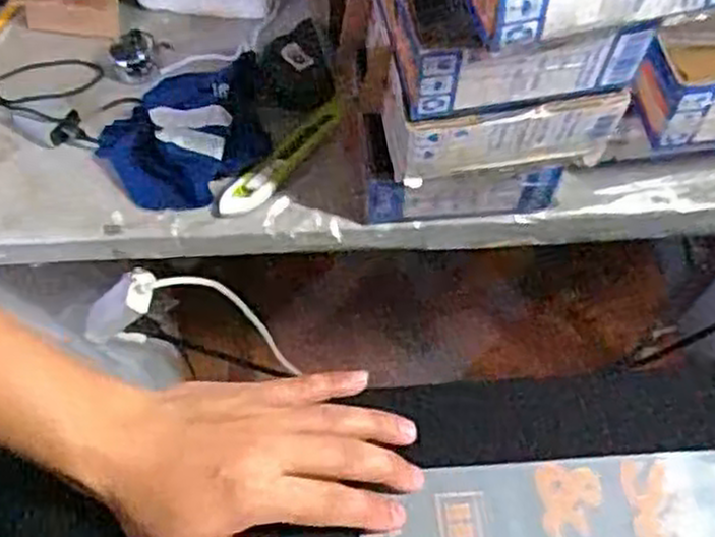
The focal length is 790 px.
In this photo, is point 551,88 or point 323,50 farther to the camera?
point 323,50

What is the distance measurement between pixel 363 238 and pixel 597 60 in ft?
0.869

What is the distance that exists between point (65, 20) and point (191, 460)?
0.530 metres

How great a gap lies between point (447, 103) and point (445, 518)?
24.7cm

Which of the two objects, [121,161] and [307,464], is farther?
[121,161]

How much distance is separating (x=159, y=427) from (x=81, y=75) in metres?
0.476

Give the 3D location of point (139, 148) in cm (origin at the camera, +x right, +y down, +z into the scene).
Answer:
(-19.9, -10.9, 68.9)

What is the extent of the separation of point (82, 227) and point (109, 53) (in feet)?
0.643

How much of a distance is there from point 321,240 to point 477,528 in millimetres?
301

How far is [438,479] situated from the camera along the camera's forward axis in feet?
1.491

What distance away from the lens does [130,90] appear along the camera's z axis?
73.4 cm

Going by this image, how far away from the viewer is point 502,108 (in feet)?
1.759

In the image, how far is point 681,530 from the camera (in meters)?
0.446

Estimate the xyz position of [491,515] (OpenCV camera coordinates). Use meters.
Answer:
(0.069, 0.128, 0.449)

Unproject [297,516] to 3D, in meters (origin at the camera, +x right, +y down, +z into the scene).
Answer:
(-0.032, 0.122, 0.415)

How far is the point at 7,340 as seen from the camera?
0.405 metres

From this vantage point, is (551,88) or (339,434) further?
(551,88)

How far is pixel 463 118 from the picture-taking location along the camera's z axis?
0.536 metres

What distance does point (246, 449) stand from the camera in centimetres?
41.8

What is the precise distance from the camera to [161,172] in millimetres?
680

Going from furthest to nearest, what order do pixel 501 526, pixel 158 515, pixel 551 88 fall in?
1. pixel 551 88
2. pixel 501 526
3. pixel 158 515

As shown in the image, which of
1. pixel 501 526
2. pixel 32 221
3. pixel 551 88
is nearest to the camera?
pixel 501 526

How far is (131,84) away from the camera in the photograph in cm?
73.7
